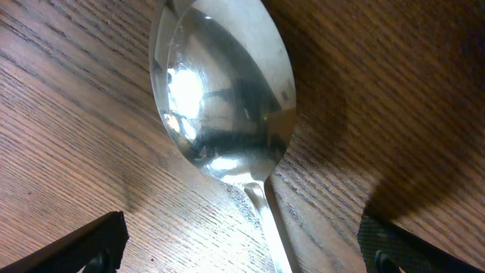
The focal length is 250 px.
How far from the tips of my gripper is the shiny metal spoon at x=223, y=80?
=> 0.056 m
